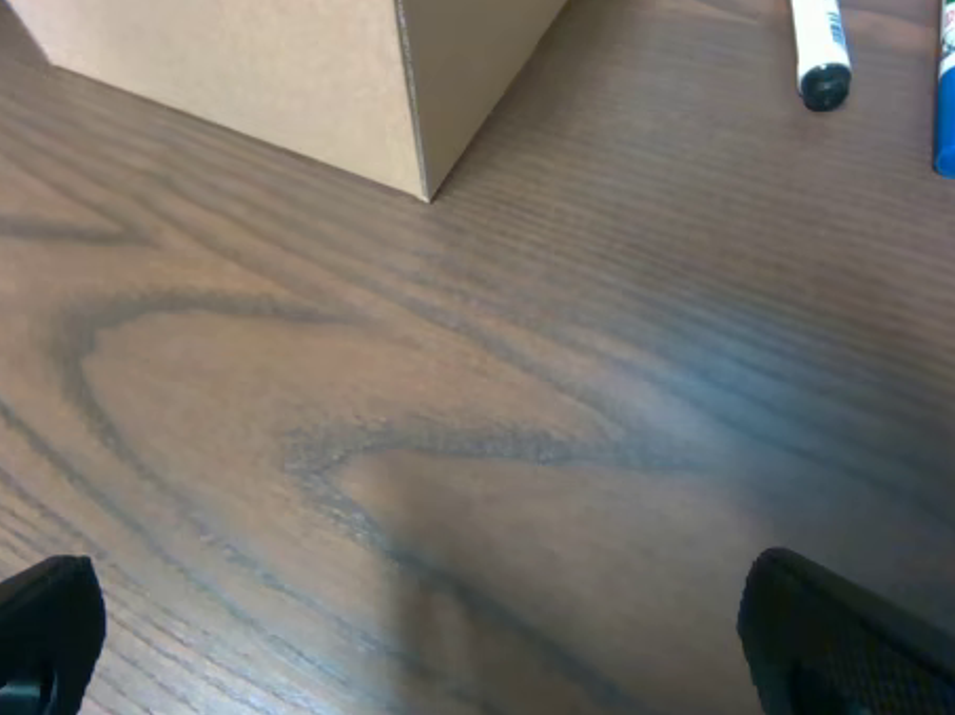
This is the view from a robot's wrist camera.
- Right or left: which way to slide the gripper toward the box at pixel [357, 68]? Reply in plain English.
- Easy: left.
- How deep is the box relative to the fingertips, in the gripper's pointing direction? Reply in plain English.
- 142 mm from the fingertips.
- The pen at pixel [821, 36], left or right of the fingertips, and how much? Reply in plain English.
- Close to 140 mm right.
- How deep is the pen at pixel [821, 36] relative to the fingertips, in the gripper's pointing direction? Reply in plain English.
- I'd say 188 mm.
